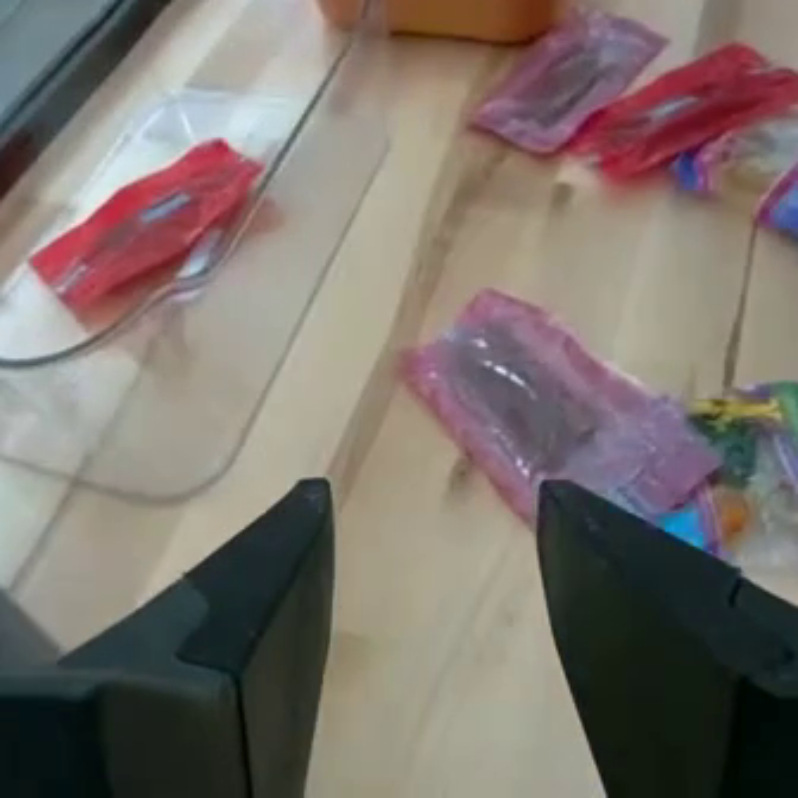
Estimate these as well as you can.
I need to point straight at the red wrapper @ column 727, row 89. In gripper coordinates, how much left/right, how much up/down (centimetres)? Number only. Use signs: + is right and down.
(16.0, -6.0)
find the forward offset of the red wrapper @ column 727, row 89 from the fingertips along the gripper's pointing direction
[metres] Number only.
0.293
